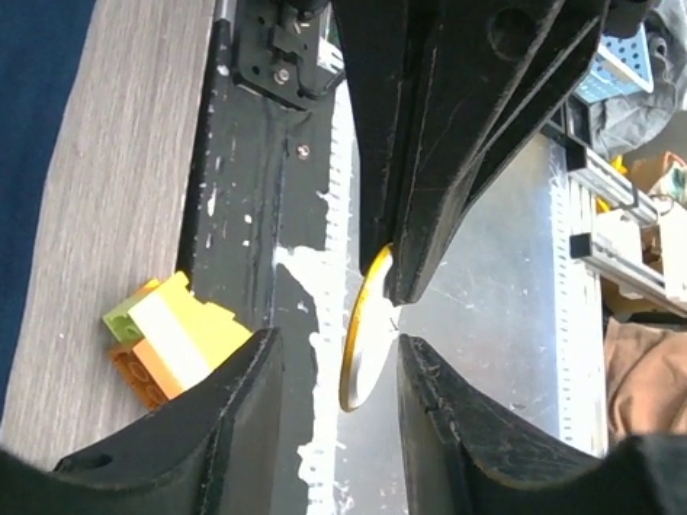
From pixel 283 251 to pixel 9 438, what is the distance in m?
0.203

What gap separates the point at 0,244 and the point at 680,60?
52.88 inches

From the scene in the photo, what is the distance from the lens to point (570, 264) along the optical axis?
75.0cm

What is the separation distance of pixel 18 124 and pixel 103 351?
0.412ft

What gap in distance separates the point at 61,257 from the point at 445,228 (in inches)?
9.71

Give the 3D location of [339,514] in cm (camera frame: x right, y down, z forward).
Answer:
(-0.3, 17.8, 43.1)

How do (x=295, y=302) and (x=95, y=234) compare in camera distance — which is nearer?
(x=95, y=234)

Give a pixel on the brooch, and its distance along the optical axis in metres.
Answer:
(366,334), 0.151 metres

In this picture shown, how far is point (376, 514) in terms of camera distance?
45.7cm

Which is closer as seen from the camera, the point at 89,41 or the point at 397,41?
the point at 397,41

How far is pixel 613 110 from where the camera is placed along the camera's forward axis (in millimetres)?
1328

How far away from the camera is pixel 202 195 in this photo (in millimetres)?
397

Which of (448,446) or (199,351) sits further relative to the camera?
(199,351)

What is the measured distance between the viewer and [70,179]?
33.8cm

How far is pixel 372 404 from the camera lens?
0.473m

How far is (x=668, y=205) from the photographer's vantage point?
96.5 cm

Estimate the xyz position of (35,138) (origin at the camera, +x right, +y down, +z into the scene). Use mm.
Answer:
(-160, -62, 325)

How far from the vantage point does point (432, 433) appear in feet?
0.277
